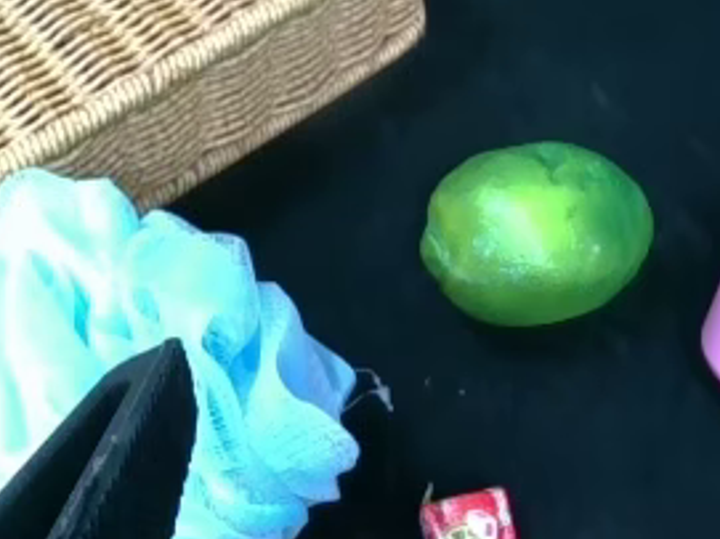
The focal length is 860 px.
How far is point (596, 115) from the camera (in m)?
0.366
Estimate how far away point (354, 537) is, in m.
0.295
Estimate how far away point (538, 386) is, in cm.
32.1
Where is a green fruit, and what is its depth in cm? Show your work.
Location: (538, 240)
Opposite edges: (423, 234), (652, 234)
Apparent size = 652 - 423 = 229 px
Actual size ~ 8.0 cm
Depth = focal length * actual size / apparent size = 860 * 8.0 / 229 = 30.0 cm
